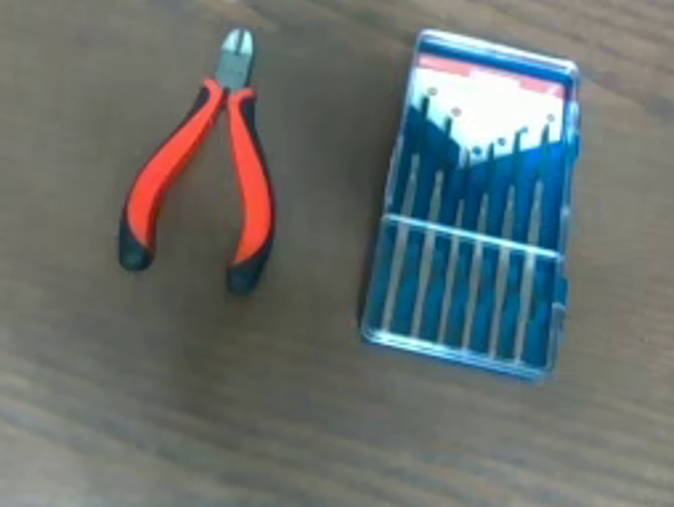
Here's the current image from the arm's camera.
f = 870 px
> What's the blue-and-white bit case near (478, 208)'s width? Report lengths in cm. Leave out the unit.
7.3
